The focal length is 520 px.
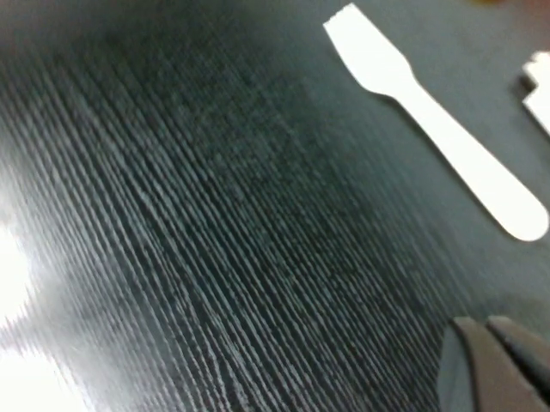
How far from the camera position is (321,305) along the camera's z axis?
29.0cm

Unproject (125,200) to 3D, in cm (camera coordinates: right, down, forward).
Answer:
(-8.6, -1.0, 30.4)

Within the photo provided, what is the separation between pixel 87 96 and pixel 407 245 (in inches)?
8.22

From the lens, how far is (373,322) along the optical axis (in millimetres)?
288

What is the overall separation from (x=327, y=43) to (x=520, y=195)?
142 mm

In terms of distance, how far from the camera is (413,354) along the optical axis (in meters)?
0.284

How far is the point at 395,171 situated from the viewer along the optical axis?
0.302 meters

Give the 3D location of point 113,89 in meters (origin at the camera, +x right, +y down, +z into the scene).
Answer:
(-0.097, -0.077, 0.317)

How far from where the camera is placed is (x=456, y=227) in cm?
29.5

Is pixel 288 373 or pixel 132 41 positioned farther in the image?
pixel 132 41

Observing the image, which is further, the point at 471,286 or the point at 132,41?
the point at 132,41

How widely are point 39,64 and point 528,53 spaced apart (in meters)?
0.294

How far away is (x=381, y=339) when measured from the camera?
0.938 feet

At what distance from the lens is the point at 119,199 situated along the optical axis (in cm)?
30.5

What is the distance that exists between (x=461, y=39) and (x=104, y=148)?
22.3 cm

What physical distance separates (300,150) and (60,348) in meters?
0.175

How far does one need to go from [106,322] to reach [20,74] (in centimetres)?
16.1

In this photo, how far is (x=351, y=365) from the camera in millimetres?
284

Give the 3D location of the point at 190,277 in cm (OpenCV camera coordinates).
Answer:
(-4.7, 3.4, 29.5)

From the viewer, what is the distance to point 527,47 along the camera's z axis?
0.312m

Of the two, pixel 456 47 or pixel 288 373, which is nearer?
pixel 288 373
